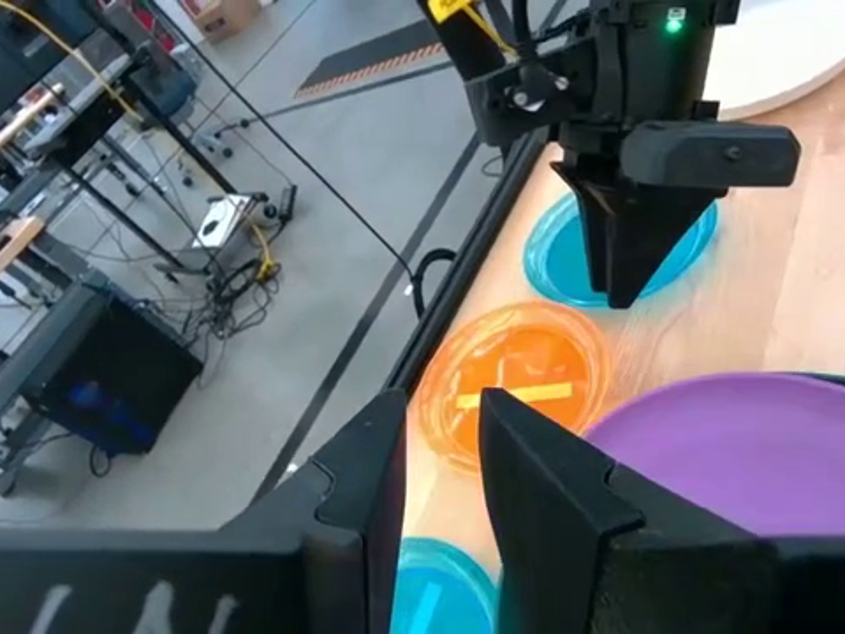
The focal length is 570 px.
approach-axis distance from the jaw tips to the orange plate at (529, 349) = 33.7cm
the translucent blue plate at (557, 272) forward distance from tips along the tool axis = 39.4cm
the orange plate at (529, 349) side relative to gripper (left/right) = Right
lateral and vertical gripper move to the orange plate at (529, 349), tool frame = 9.8cm right / 12.5cm down
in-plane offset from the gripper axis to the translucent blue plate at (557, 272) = 13.1cm right / 7.5cm down
